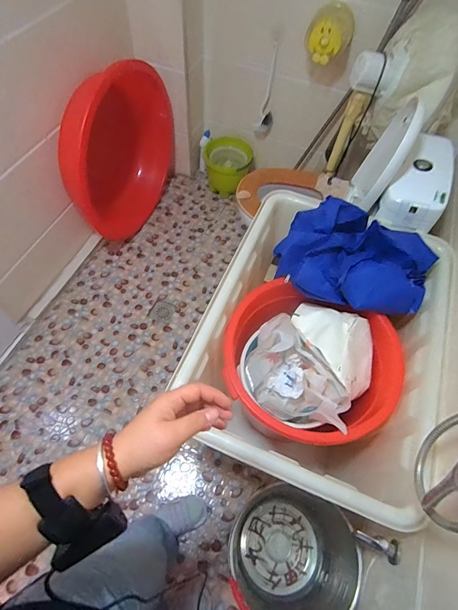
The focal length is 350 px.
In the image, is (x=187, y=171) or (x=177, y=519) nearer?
(x=177, y=519)

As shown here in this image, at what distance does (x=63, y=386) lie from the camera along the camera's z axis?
1427mm

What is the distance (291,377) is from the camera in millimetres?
1055

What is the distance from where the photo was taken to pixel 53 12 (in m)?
1.199

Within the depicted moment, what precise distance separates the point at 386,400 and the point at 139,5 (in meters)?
1.774

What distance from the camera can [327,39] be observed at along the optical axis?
132.0cm

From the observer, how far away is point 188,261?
1784 mm

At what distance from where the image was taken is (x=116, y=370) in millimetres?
1459

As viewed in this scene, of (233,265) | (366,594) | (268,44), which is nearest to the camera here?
(233,265)

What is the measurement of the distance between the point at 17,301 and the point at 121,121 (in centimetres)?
94.4

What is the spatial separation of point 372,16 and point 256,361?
139.3 cm

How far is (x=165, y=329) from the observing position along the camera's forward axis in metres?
1.568

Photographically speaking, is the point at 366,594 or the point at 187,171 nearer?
the point at 366,594

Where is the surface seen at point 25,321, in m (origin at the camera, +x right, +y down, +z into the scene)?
(-0.887, 0.072, 1.505)

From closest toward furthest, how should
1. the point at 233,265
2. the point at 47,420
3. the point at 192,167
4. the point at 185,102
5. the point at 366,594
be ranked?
the point at 233,265
the point at 366,594
the point at 47,420
the point at 185,102
the point at 192,167

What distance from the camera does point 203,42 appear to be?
5.183 ft

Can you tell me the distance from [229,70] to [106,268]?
113.6cm

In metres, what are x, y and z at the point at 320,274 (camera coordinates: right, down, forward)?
(0.266, -0.089, 1.010)

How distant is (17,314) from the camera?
1.452 m

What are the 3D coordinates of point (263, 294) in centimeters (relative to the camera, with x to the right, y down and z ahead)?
(10.5, -3.1, 105.5)

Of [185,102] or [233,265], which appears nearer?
[233,265]

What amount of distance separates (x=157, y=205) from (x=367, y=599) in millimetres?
1936

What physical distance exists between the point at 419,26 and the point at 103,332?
1.620 m
